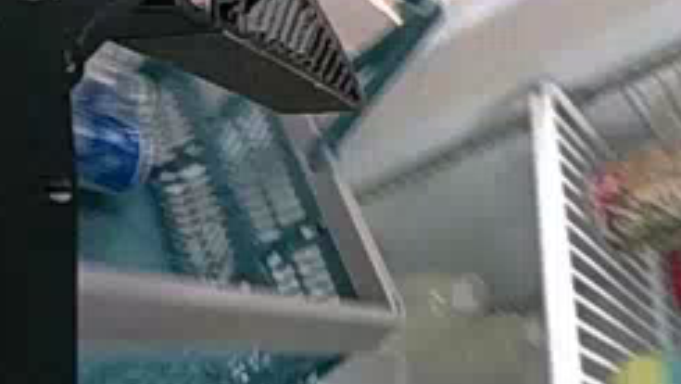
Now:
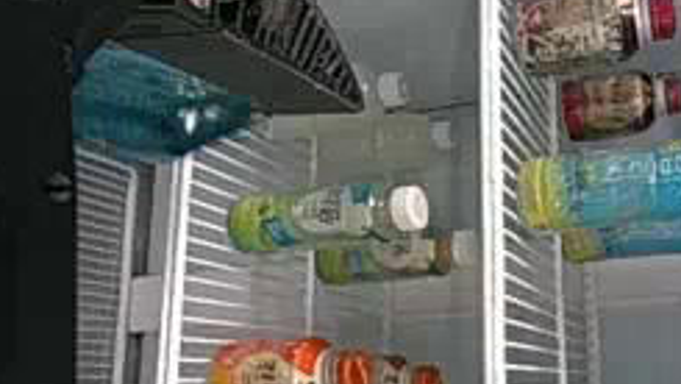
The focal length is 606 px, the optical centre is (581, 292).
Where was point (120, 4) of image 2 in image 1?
on the gripper
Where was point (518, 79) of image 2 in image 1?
[599, 259]
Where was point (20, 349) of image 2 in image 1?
on the gripper
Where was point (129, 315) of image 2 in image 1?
out of view
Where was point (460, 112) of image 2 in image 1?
hidden
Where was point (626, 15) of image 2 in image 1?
out of view
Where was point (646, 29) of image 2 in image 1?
out of view
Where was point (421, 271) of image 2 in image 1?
out of view
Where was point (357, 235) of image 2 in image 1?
out of view
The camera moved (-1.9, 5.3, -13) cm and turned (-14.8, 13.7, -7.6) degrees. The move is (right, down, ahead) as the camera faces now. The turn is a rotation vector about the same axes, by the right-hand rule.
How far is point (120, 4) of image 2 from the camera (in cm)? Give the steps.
Match in image 1: it moves with the camera, so can't triangulate
Depth by eye ~ 9.3 cm
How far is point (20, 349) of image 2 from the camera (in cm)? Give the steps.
Match in image 1: it moves with the camera, so can't triangulate
Depth by eye ~ 7.8 cm
